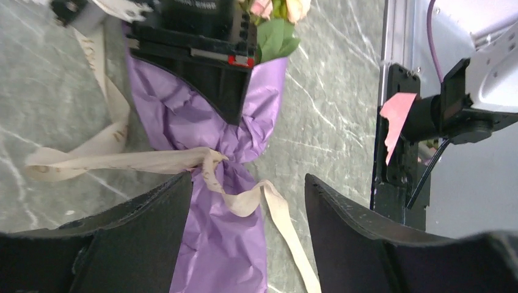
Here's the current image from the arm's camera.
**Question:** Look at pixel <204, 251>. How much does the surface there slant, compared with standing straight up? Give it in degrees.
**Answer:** 77

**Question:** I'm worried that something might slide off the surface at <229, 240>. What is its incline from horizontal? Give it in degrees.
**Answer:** 41

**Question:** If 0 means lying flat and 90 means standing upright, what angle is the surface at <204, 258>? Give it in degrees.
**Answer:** 12

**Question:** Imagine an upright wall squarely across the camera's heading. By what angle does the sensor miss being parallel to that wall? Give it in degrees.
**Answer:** 63

